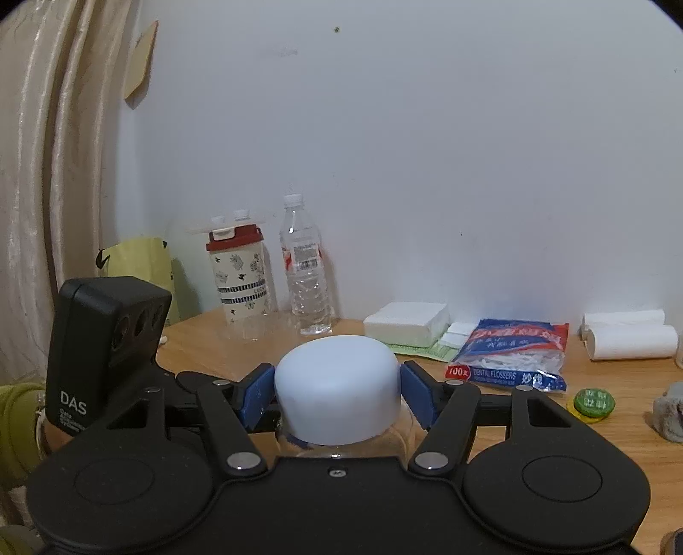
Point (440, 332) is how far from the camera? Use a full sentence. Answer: The z-distance from the camera to point (440, 332) is 39.4 cm.
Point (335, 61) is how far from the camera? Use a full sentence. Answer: The z-distance from the camera to point (335, 61) is 41.1 cm.
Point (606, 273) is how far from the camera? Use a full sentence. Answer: The z-distance from the camera to point (606, 273) is 28.4 cm.
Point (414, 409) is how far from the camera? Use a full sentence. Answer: The z-distance from the camera to point (414, 409) is 11.8 cm.
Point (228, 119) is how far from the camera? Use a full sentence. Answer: The z-distance from the camera to point (228, 119) is 58.5 cm.
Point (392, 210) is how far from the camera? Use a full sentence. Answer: The z-distance from the camera to point (392, 210) is 43.9 cm.
